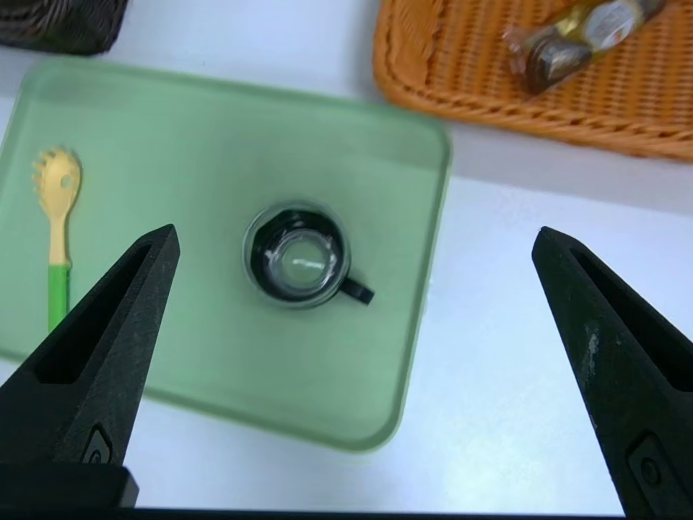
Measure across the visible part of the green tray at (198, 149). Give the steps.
True size: about 27.0 cm
Edges: (165, 401), (249, 86)
Size in pixels = sqrt((249 - 165)^2 + (401 - 86)^2) = 326 px
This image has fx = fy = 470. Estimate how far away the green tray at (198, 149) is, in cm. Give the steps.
Depth = focal length * true size / size in pixels = 470 * 27.0 / 326 = 38.9 cm
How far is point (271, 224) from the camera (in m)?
0.347
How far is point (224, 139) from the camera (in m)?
0.397
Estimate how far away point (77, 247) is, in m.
0.397
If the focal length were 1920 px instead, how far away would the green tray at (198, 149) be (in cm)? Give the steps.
Depth = focal length * true size / size in pixels = 1920 * 27.0 / 326 = 159.0 cm
